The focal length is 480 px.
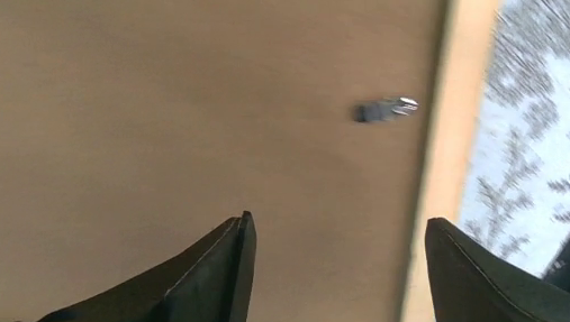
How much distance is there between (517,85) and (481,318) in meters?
0.195

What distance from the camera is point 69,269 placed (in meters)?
0.247

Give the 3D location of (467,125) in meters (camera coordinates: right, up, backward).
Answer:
(0.081, 0.016, -0.205)

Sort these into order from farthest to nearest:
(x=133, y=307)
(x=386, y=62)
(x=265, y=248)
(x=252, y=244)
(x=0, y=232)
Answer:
(x=0, y=232)
(x=265, y=248)
(x=386, y=62)
(x=252, y=244)
(x=133, y=307)

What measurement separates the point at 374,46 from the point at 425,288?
0.106 metres

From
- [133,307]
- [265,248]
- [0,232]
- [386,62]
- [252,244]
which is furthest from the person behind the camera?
[0,232]

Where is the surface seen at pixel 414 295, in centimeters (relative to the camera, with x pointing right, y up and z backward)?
(5.5, -5.7, -19.8)

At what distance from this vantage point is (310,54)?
201 mm

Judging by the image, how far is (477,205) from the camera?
0.859 ft

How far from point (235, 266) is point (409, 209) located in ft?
0.362

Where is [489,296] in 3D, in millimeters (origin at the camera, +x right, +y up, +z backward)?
(35, -23, -79)

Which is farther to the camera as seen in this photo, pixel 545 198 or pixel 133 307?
pixel 545 198

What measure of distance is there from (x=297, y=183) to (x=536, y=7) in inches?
5.99

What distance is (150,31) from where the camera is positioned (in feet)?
0.676

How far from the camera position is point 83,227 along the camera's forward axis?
23.7 centimetres

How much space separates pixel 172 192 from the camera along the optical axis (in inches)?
8.88

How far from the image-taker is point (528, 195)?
0.844ft

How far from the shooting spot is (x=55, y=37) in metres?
0.212

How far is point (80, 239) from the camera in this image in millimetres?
240

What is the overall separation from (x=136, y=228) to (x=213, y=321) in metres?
0.140

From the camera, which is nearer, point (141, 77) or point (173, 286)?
point (173, 286)

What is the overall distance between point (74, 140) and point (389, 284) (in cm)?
15.4
